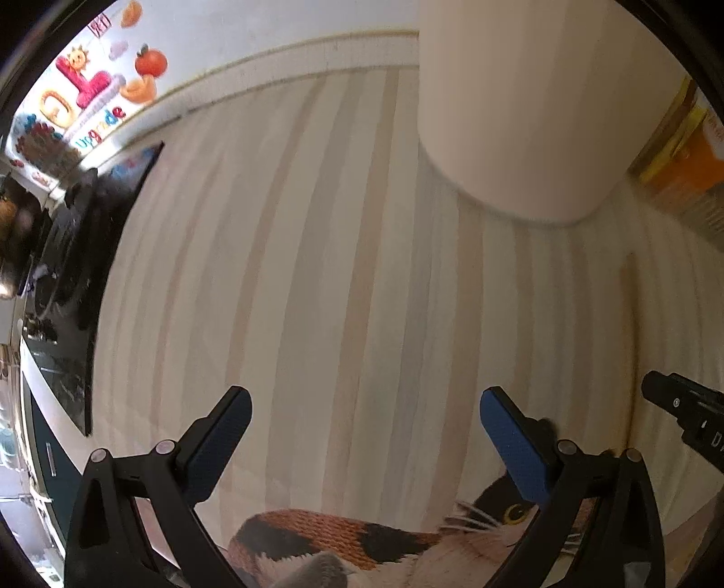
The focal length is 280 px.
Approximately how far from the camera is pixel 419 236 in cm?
18.3

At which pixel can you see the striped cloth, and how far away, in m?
(317,272), 0.186 m

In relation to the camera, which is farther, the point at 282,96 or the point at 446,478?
the point at 282,96

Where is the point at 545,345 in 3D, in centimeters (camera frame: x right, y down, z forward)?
(11.8, 3.2, 15.6)

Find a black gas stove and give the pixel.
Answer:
(68, 253)

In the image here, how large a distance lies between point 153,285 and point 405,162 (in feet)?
0.831

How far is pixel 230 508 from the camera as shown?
15.1 cm

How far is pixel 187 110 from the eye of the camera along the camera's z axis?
25.6 centimetres

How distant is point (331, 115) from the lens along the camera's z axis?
0.219 metres

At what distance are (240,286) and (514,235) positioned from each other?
0.204 metres

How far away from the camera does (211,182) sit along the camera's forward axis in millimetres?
224

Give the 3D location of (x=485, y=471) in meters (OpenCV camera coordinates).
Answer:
(0.076, 0.112, 0.140)

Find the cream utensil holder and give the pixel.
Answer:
[530,113]

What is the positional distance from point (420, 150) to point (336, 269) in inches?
4.66

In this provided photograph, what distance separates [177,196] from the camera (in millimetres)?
229

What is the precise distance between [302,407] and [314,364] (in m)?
0.030

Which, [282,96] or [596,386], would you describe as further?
[282,96]

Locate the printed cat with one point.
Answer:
(344, 543)

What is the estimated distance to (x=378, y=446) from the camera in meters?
0.155

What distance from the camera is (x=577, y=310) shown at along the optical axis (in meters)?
0.157
